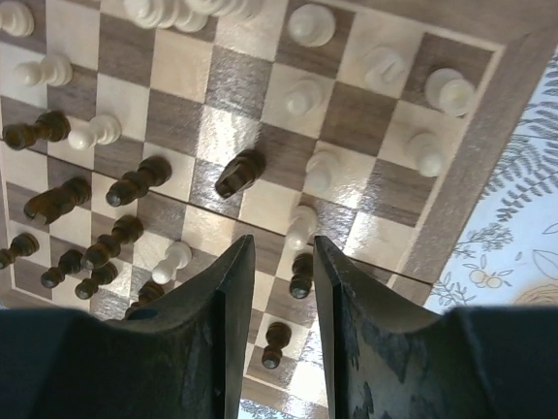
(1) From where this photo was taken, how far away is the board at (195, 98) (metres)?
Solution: 0.195
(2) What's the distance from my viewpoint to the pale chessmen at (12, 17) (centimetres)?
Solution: 18.7
